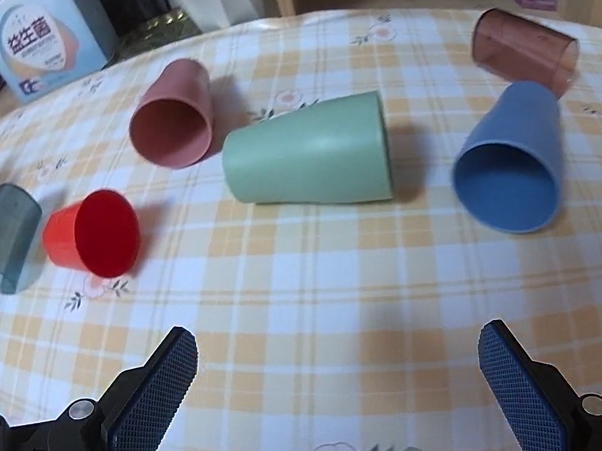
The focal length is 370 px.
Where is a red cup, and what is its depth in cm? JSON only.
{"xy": [93, 235], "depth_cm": 22.7}
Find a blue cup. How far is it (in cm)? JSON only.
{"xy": [509, 167], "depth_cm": 24.9}
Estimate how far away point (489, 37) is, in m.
0.292
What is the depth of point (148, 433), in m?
0.076
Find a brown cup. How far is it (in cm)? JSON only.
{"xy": [513, 47], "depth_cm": 28.0}
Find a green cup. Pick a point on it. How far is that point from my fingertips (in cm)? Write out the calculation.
Where the fingertips would meet: pixel (336, 334), depth: about 12.9 cm
Green cup: pixel (321, 153), depth: about 21.4 cm
Forward = object depth - fingertip depth = 21.4 - 12.9 = 8.5 cm
Right of the fingertips: about -0.8 cm
Down from the fingertips: about -8.2 cm
Distance = sqrt(forward^2 + right^2 + down^2) = sqrt(8.5^2 + (-0.8)^2 + (-8.2)^2) = 11.8 cm
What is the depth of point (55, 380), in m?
0.211
